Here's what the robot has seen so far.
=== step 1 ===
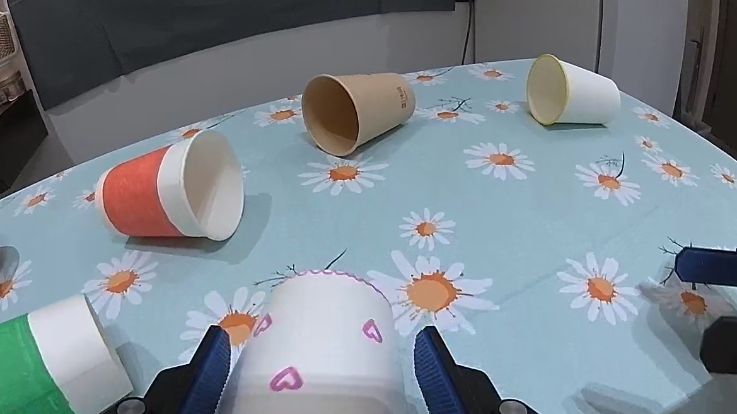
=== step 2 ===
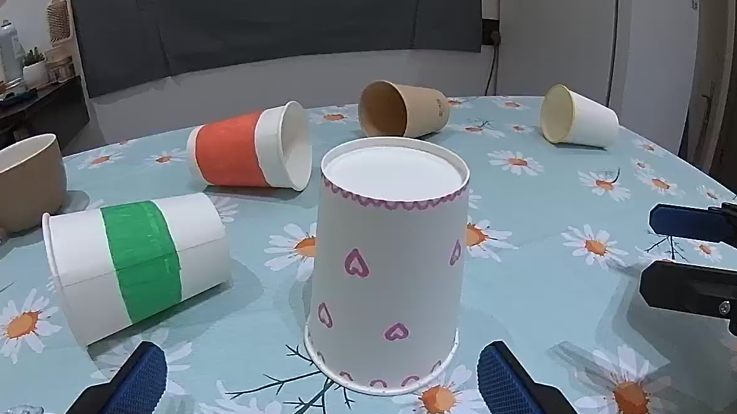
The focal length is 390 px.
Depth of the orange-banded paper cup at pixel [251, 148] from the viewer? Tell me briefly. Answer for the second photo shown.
Approximately 0.278 m.
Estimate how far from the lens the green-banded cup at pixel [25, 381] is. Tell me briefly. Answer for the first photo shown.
Roughly 0.115 m.
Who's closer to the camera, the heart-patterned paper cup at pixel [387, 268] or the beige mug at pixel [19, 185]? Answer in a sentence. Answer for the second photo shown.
The nearer one is the heart-patterned paper cup.
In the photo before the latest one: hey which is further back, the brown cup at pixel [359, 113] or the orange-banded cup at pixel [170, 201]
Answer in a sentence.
My answer is the brown cup.
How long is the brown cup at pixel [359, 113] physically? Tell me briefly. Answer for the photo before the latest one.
Best guess, 0.100 m.
